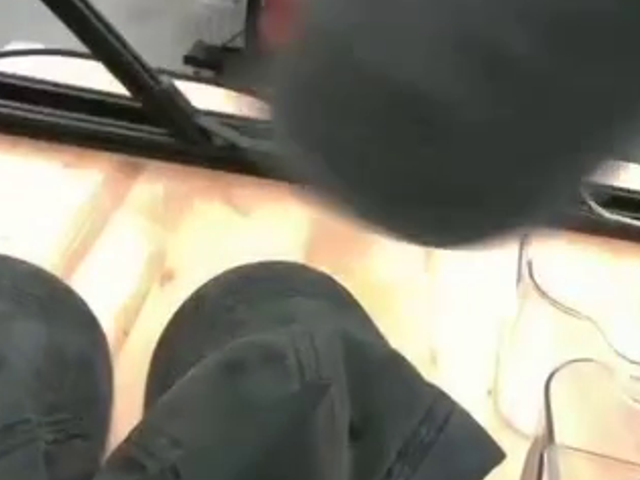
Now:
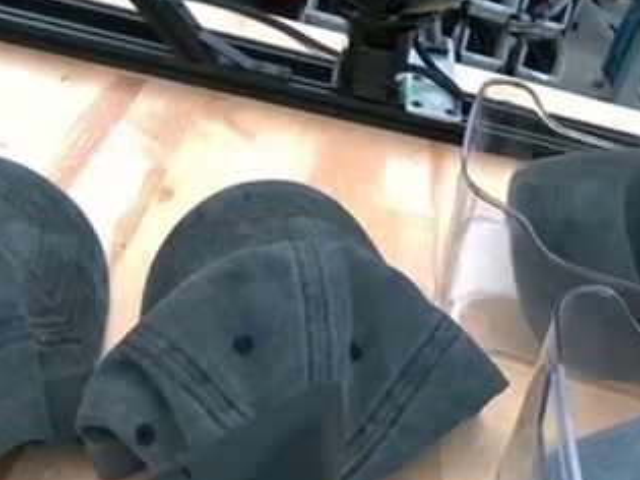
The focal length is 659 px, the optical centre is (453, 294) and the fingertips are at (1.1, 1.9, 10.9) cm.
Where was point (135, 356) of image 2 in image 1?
[139, 456]
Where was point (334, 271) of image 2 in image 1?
[330, 355]
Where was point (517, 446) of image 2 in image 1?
out of view
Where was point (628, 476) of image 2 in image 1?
out of view
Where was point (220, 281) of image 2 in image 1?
[220, 373]
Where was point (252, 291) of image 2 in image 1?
[252, 381]
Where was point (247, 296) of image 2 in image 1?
[247, 386]
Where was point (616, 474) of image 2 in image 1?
out of view
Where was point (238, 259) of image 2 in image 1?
[237, 349]
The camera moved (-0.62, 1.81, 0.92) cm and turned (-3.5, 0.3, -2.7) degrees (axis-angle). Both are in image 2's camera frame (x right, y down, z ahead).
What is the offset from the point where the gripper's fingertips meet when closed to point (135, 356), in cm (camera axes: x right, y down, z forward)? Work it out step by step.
Match in image 1: (139, 456)
Lens distortion: small
Without the rotation = (139, 456) rotated by (3.5, -0.3, 2.7) degrees = (132, 399)
Shift in y = 399 − 356 = 43 px
Pixels from centre = 399 − 294 = 105 px
Depth = (focal length × move down − pixels from centre × move ahead) ÷ shift = (659 × 1.81 − 105 × 0.92) ÷ 43 = (1192.79 − 96.6) ÷ 43 = 1096.19 ÷ 43 = 25.5 cm
Right of the camera = (x − centre x) × depth ÷ focal length = (135 − 453) × 25.5 ÷ 659 = -12.3 cm
Down from the camera = (y − centre y) × depth ÷ focal length = (356 − 294) × 25.5 ÷ 659 = 2.4 cm
From the fingertips = (right, down, depth) − fingertips = (-12.3, 2.4, 25.5) − (1.1, 1.9, 10.9) = (-13.4, 0.5, 14.6) cm
Between the fingers? no
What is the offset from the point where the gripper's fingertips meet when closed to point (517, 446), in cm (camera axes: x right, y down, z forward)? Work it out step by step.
Match in image 1: out of view, so can't triangulate
Estimated depth ≈ 33.2 cm
Right of the camera = (x − centre x) × depth ÷ focal length = (517 − 453) × 33.2 ÷ 659 = 3.2 cm
Down from the camera = (y − centre y) × depth ÷ focal length = (446 − 294) × 33.2 ÷ 659 = 7.7 cm
From the fingertips = (right, down, depth) − fingertips = (3.2, 7.7, 33.2) − (1.1, 1.9, 10.9) = (2.1, 5.8, 22.3) cm
Between the fingers? no
